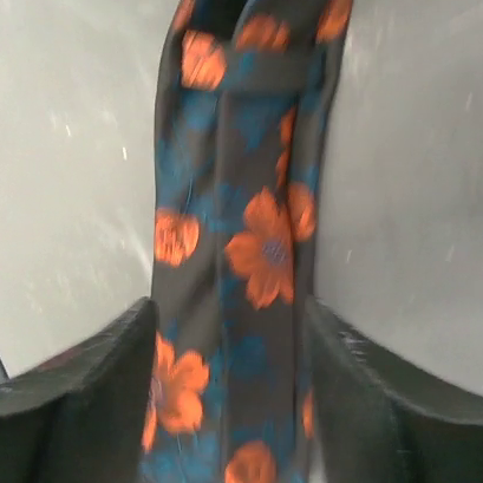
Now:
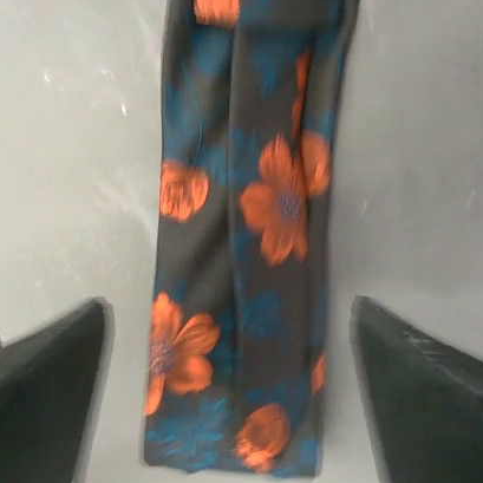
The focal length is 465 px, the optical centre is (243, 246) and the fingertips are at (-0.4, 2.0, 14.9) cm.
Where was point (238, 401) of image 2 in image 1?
[225, 438]
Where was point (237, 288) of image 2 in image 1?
[224, 330]
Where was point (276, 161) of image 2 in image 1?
[262, 212]
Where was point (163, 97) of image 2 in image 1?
[156, 149]
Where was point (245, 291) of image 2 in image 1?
[231, 333]
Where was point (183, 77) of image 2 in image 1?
[174, 132]
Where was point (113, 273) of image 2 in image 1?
[111, 304]
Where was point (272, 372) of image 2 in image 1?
[258, 411]
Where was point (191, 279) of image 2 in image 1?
[183, 320]
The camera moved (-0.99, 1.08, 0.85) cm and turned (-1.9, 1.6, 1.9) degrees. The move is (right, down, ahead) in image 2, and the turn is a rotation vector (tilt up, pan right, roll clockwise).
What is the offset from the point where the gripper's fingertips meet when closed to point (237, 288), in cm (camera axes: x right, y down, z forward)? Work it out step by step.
Match in image 1: (224, 330)
Lens distortion: small
Without the rotation = (224, 330) rotated by (1.9, -1.6, -1.9) degrees = (214, 315)
Parallax in y = 315 - 288 = 27 px
Pixels from centre = 315 - 246 = 69 px
Depth = (focal length * move down - pixels from centre * move ahead) / parallax = (465 * 1.08 - 69 * 0.85) / 27 = (502.2 - 58.65) / 27 = 443.55 / 27 = 16.4 cm
Right of the camera = (x - centre x) * depth / focal length = (237 - 243) * 16.4 / 465 = -0.2 cm
Down from the camera = (y - centre y) * depth / focal length = (288 - 246) * 16.4 / 465 = 1.5 cm
From the fingertips = (right, down, depth) - fingertips = (-0.2, 1.5, 16.4) - (-0.4, 2.0, 14.9) = (0.2, -0.5, 1.5) cm
Between the fingers? maybe
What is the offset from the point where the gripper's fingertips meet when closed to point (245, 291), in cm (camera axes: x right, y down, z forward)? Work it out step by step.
Match in image 1: (231, 333)
Lens distortion: small
Without the rotation = (231, 333) rotated by (1.9, -1.6, -1.9) degrees = (221, 318)
Parallax in y = 318 - 291 = 27 px
Pixels from centre = 318 - 246 = 72 px
Depth = (focal length * move down - pixels from centre * move ahead) / parallax = (465 * 1.08 - 72 * 0.85) / 27 = (502.2 - 61.2) / 27 = 441 / 27 = 16.3 cm
Right of the camera = (x - centre x) * depth / focal length = (245 - 243) * 16.3 / 465 = 0.1 cm
Down from the camera = (y - centre y) * depth / focal length = (291 - 246) * 16.3 / 465 = 1.6 cm
From the fingertips = (right, down, depth) - fingertips = (0.1, 1.6, 16.3) - (-0.4, 2.0, 14.9) = (0.5, -0.4, 1.4) cm
Between the fingers? maybe
